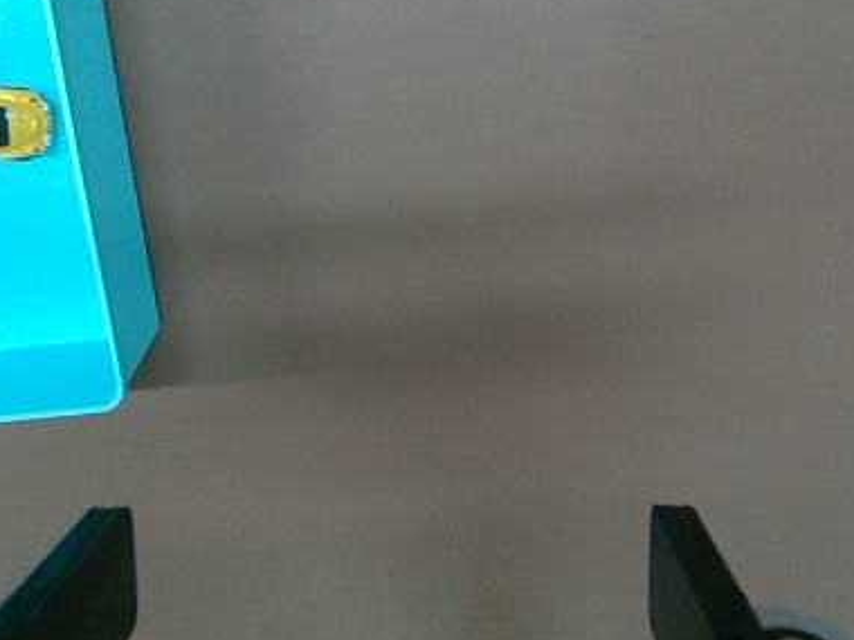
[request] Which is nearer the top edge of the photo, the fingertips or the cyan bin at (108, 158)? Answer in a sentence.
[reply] The cyan bin at (108, 158) is nearer the top of the photo than the fingertips.
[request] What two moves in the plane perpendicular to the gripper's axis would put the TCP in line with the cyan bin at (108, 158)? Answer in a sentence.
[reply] You point straight at the cyan bin after moving 20.0 centimeters left and 5.0 centimeters up.
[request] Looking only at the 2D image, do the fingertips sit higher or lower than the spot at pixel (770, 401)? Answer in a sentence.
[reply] In the 2D image, the fingertips appear lower than the spot at pixel (770, 401).
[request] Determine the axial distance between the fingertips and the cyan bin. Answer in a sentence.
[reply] In the pointing direction, the distance still to close between the jaws and the cyan bin is 37.5 centimeters.
